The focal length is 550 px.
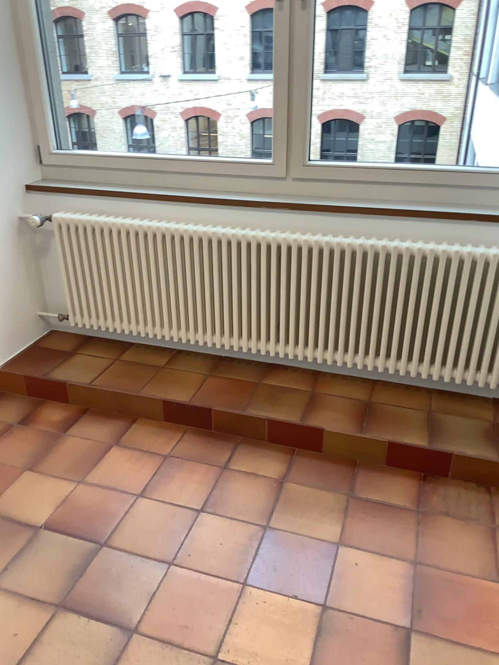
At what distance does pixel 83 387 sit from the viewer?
2.59 meters

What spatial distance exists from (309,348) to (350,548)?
3.15ft

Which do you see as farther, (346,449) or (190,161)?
(190,161)

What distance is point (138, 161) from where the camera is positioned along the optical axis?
8.89 feet

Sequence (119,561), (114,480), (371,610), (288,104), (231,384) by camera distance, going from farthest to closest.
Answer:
(231,384), (288,104), (114,480), (119,561), (371,610)

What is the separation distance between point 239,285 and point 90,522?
1171 mm

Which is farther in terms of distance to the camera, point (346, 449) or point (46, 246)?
point (46, 246)

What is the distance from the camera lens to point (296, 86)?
2273 millimetres

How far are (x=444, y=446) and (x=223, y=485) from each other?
87 centimetres

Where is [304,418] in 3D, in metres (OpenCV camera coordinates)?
(0.23, 0.39, 2.33)

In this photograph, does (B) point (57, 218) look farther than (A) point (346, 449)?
Yes

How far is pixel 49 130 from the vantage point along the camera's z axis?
2.78m

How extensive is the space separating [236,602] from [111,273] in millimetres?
1642

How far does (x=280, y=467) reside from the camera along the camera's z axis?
2.22m

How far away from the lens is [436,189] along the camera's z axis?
2.27 metres

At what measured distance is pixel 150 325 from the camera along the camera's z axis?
279 cm

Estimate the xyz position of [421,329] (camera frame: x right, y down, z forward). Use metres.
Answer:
(0.75, 0.02, 2.39)

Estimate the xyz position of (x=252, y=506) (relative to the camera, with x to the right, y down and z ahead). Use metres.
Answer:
(0.01, 0.67, 2.03)

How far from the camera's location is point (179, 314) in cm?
270

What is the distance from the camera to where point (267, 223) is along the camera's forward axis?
2430 millimetres

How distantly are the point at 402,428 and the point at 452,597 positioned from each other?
708 mm

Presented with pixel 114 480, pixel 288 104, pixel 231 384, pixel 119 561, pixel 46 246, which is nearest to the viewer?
pixel 119 561

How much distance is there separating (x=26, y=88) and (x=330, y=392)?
81.1 inches
